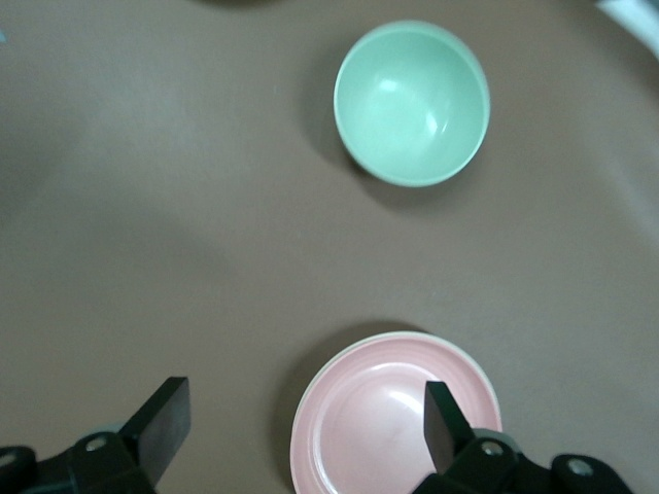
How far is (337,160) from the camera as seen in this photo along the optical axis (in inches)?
14.74

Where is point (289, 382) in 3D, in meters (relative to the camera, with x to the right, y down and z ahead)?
(-0.040, 0.121, 0.368)

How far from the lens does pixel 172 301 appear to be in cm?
35.4

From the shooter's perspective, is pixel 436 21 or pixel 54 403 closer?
pixel 54 403

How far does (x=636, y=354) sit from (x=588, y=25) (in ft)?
1.141

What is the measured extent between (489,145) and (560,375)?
0.800 ft

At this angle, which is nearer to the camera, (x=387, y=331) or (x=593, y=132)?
(x=387, y=331)

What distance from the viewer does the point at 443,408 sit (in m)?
0.127

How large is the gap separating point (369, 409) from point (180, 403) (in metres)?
0.253

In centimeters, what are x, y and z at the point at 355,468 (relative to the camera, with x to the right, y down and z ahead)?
(2.1, 19.7, 35.9)

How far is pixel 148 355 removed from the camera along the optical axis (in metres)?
0.350

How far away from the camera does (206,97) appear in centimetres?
35.8

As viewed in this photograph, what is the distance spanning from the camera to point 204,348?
35.7 cm

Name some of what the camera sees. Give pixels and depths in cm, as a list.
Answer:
- flat round beige plate [327, 362]: 34.6 cm

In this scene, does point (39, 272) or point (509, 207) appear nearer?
point (39, 272)

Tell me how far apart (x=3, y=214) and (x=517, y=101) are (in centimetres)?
48.4

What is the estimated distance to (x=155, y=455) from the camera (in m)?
0.124

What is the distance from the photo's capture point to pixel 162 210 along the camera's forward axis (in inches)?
13.89
